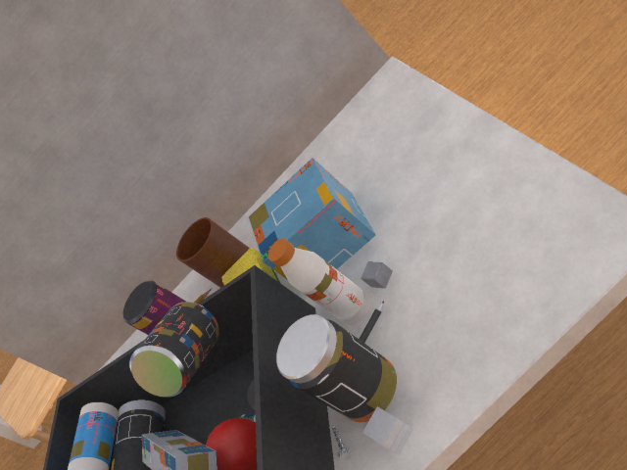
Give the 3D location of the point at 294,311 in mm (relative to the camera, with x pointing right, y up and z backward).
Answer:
(-25, -99, -895)

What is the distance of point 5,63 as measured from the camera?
1051mm

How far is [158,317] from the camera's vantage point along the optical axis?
103.9 cm

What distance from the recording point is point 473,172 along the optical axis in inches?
34.72

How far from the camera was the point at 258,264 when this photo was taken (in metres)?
1.022

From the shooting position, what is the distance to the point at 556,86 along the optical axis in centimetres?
215.9

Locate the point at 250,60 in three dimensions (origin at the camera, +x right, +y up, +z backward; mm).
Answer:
(-107, 297, -1182)

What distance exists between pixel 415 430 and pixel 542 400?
1.018m

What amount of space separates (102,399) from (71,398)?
4.4 centimetres

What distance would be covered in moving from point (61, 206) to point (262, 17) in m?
0.465

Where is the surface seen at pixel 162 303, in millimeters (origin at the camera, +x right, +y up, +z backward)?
(-226, -102, -1042)

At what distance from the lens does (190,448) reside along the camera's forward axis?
0.798 metres

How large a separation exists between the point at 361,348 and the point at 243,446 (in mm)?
185

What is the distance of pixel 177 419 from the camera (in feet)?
3.323

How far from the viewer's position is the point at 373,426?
73.2 centimetres

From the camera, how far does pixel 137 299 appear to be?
1057mm

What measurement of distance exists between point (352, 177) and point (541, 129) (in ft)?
4.106

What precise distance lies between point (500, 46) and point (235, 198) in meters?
1.529
